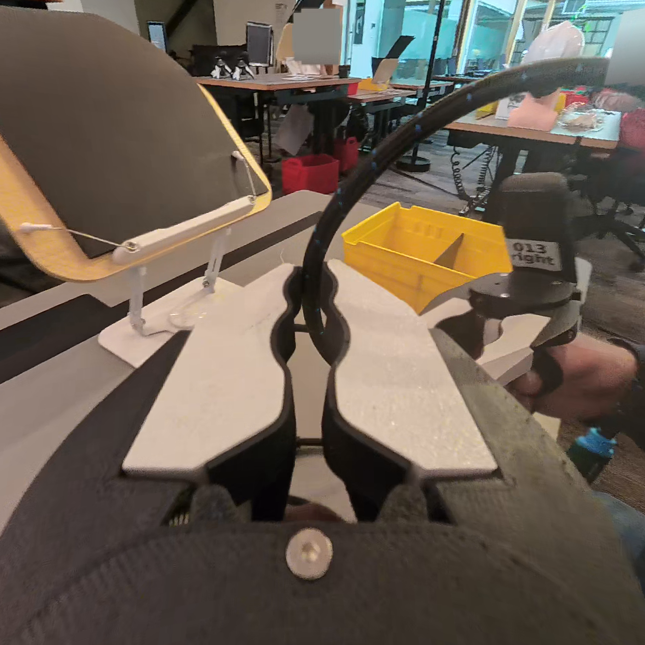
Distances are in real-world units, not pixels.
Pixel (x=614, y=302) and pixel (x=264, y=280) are 241 centimetres apart.
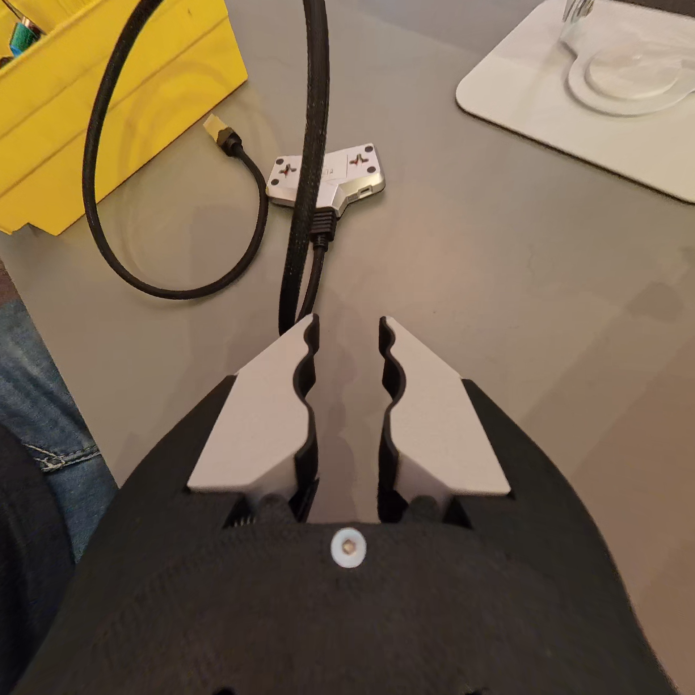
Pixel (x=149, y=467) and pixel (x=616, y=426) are 22 centimetres apart.
